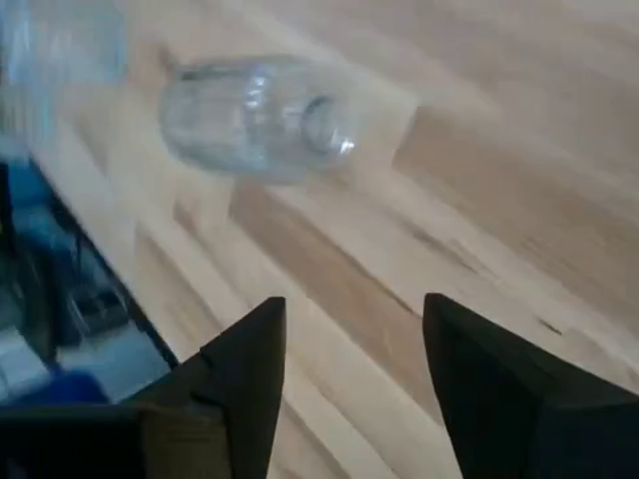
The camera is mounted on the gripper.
What depth would a depth sensor at the camera report for the spot at pixel 338,178?
A. 0.618 metres
B. 0.231 metres
C. 0.378 metres
=> B
depth from camera for the spot at pixel 137,333
A. 0.115 metres
B. 0.228 metres
C. 0.453 metres
D. 0.058 metres
=> C
Which object, the spot at pixel 207,200 or the spot at pixel 499,445, has more distance to the camera?
A. the spot at pixel 207,200
B. the spot at pixel 499,445
=> A
